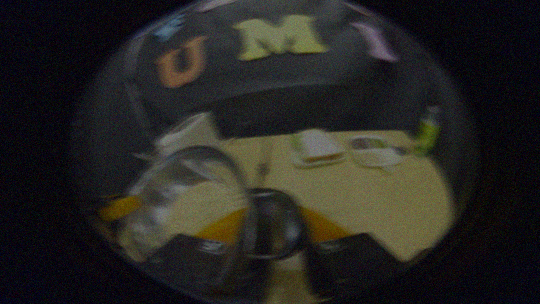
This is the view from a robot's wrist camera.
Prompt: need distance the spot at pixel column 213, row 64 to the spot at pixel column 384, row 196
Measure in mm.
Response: 808 mm

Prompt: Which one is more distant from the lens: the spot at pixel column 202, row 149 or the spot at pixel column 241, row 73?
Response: the spot at pixel column 241, row 73

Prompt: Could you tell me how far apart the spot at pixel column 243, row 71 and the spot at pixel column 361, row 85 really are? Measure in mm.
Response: 535 mm

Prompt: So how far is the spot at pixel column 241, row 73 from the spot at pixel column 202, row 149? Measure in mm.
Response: 481 mm

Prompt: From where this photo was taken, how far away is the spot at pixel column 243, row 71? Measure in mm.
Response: 478 mm

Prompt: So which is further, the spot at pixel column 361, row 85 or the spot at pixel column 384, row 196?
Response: the spot at pixel column 361, row 85

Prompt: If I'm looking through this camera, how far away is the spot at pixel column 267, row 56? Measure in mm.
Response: 431 mm

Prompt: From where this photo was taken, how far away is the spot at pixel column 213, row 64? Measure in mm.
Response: 448 mm

